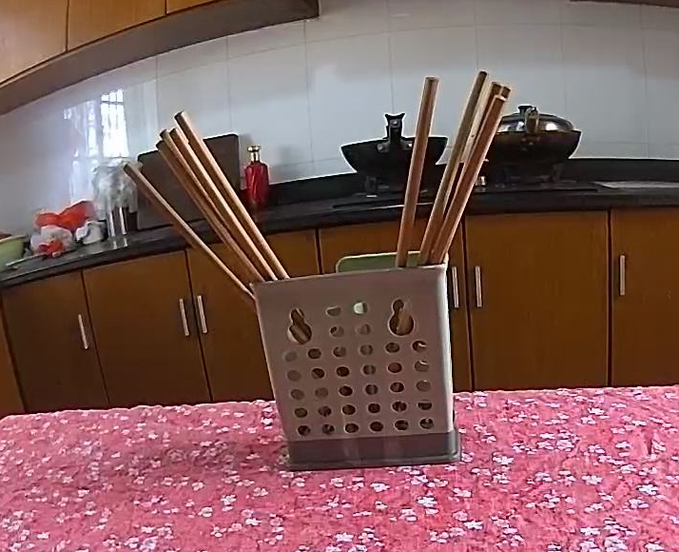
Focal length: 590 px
Between the spot at (572, 223) and the spot at (238, 453), which is further from where the shot was taken?
The spot at (572, 223).
What distance separates the spot at (304, 367) from the camera? (Unit: centimetres)
~41cm.
Camera distance of the spot at (302, 83)? (Unit: centimetres)
~209cm.
So how far is the spot at (544, 137) from the spot at (322, 199)? (Unit: centimetres)
~79cm.
